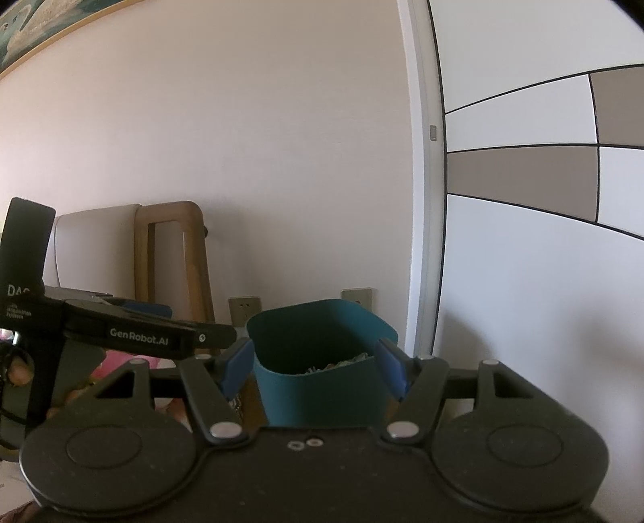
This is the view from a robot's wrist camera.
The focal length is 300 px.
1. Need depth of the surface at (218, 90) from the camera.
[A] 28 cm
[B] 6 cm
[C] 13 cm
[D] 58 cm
[D] 58 cm
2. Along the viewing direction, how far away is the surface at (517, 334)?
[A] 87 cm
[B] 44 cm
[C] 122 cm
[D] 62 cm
[B] 44 cm
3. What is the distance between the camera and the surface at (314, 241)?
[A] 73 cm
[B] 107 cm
[A] 73 cm
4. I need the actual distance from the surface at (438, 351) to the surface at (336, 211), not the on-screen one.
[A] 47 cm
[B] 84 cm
[A] 47 cm
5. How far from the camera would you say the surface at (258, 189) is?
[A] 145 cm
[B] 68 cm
[B] 68 cm
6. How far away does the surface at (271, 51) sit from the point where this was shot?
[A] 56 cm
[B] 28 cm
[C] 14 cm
[A] 56 cm
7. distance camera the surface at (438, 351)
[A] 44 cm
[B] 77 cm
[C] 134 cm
[B] 77 cm
